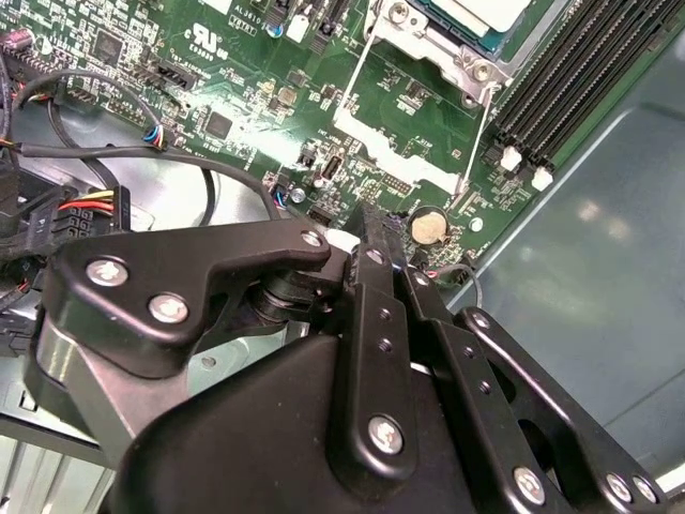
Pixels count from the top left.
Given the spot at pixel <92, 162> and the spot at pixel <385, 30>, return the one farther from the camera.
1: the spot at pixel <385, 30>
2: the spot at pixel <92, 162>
2
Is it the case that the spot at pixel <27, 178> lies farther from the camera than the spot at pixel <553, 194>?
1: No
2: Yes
1
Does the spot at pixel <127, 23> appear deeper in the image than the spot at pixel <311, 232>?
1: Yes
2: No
1
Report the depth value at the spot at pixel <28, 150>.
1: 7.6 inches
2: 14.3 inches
1
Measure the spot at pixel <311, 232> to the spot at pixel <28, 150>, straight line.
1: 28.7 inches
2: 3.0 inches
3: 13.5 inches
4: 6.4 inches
4
